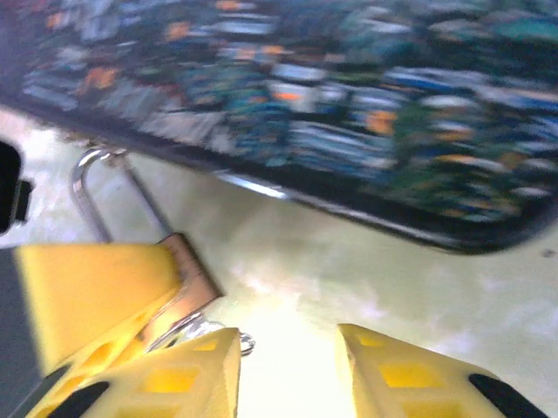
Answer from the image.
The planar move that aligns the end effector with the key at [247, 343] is 17 mm to the left and 48 mm down.
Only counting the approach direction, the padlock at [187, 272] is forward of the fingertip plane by 17 mm.
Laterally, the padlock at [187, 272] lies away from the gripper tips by 30 mm to the left.
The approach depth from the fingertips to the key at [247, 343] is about 45 mm.
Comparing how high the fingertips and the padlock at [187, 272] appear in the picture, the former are lower.
